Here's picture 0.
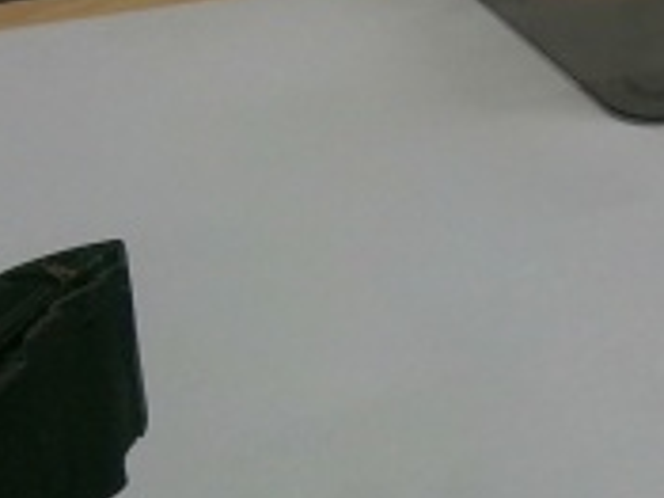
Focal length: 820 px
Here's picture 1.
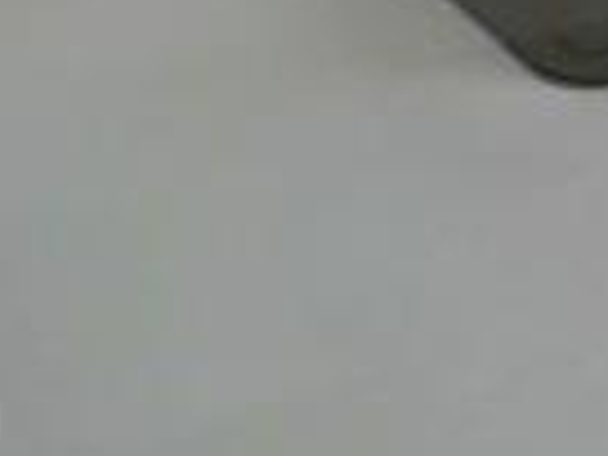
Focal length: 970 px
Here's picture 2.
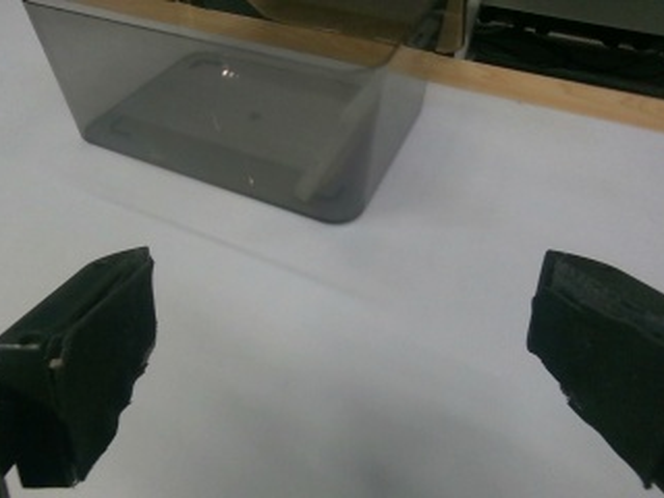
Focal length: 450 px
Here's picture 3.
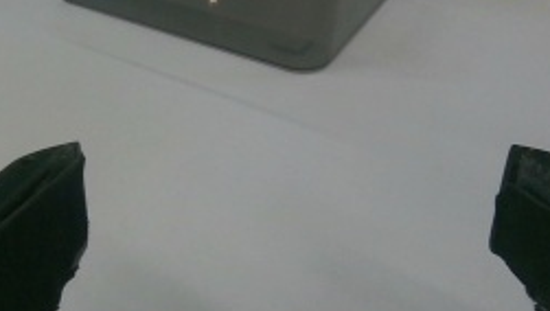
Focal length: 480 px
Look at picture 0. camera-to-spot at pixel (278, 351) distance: 23cm
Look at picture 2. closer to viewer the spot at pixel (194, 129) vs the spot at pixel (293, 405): The spot at pixel (293, 405)
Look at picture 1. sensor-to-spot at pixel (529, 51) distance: 32cm
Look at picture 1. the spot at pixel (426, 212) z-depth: 27cm
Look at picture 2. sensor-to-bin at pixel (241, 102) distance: 23cm
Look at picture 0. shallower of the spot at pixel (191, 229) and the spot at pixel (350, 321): The spot at pixel (350, 321)
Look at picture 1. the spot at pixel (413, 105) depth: 31cm
